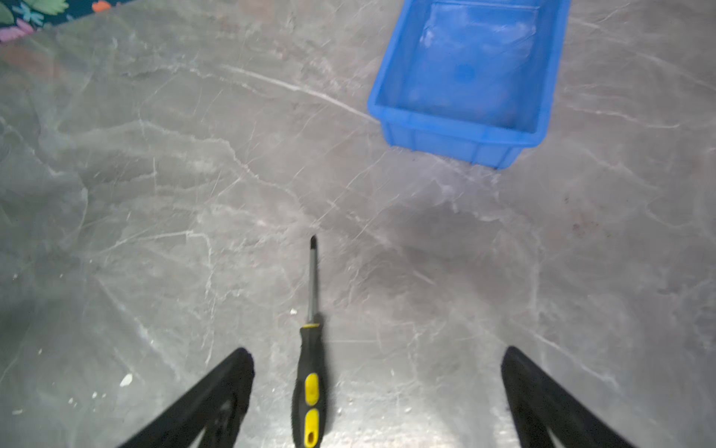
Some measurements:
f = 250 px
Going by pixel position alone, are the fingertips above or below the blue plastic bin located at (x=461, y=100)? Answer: below
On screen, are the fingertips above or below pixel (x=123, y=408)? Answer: above
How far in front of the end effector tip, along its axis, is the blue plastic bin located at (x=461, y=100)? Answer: 20.5 centimeters
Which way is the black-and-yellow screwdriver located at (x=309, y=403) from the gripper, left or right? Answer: left
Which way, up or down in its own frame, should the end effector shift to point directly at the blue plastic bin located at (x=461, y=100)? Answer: up
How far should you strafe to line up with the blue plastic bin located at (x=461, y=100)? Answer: right by 9.1 centimeters
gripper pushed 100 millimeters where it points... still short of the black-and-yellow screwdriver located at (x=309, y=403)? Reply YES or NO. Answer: NO
